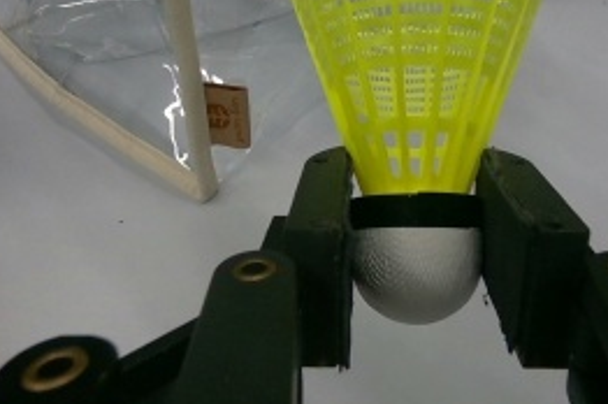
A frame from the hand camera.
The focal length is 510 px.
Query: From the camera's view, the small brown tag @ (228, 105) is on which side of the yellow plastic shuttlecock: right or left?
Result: left
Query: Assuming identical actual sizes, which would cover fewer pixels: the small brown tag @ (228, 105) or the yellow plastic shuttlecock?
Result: the small brown tag
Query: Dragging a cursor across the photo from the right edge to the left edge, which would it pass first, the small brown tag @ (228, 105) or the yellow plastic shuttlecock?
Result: the yellow plastic shuttlecock
